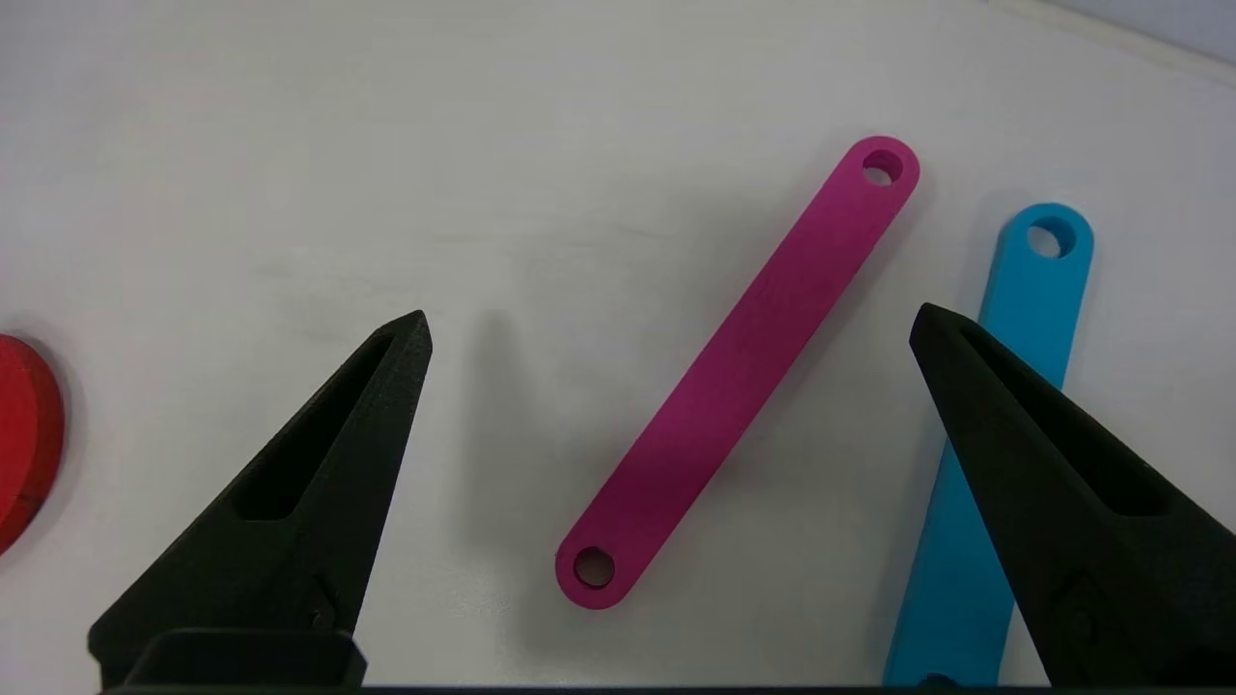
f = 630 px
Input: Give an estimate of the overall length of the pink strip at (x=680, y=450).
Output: Maybe 5.1 in.
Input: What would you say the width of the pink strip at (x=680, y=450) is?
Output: I'd estimate 0.7 in.
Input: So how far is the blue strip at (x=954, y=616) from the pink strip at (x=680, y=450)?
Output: Just about 2.5 in.
